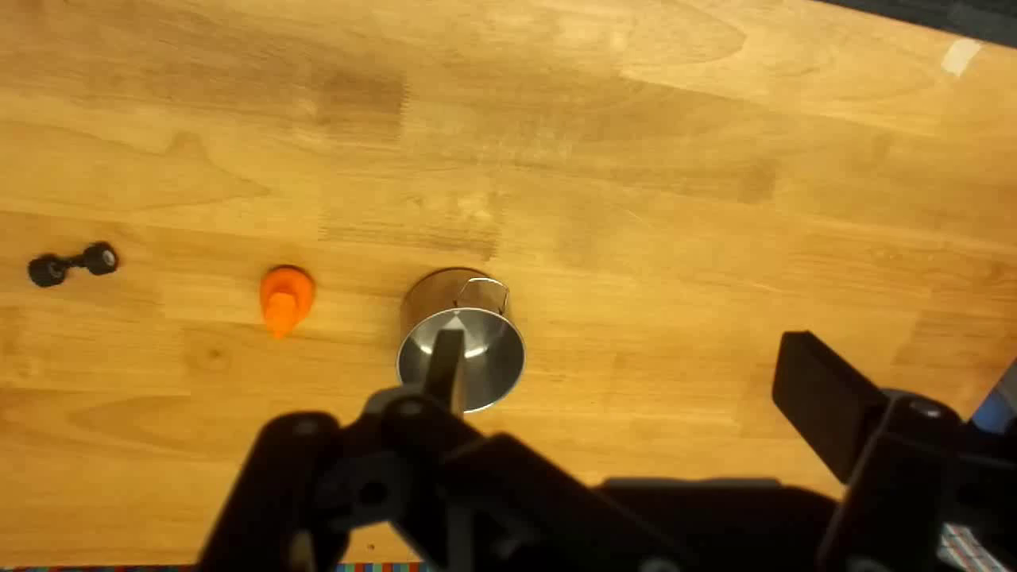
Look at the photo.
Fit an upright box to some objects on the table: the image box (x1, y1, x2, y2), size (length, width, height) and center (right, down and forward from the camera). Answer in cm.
orange plastic object: [260, 266, 315, 338], [3.6, 3.4, 4.3], [-16.2, 0.6, 43.0] cm

